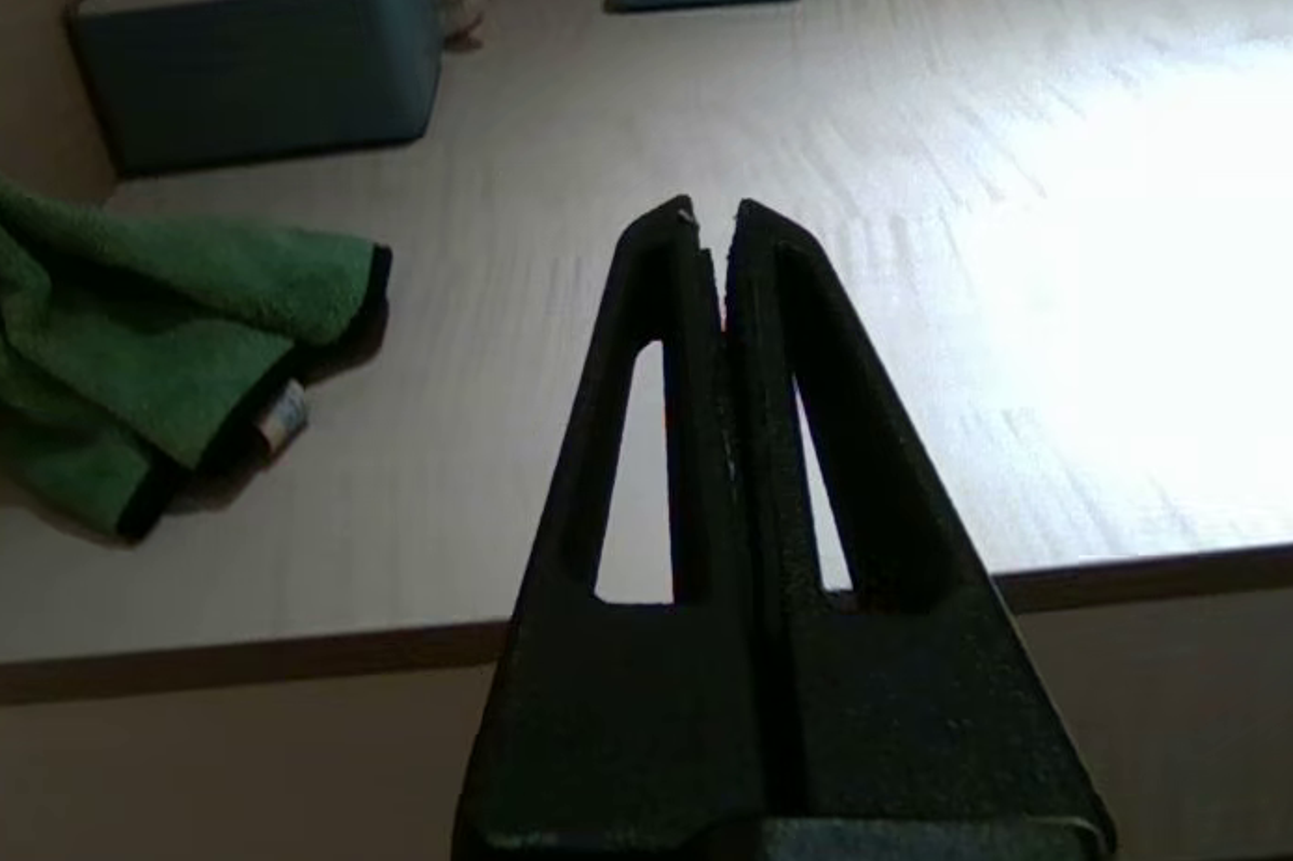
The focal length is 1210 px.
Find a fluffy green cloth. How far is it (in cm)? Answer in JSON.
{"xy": [142, 325], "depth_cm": 42.1}
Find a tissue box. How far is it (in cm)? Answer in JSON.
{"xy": [258, 36], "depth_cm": 57.6}
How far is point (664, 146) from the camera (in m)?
0.59
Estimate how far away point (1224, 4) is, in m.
0.65
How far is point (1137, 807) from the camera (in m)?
0.41
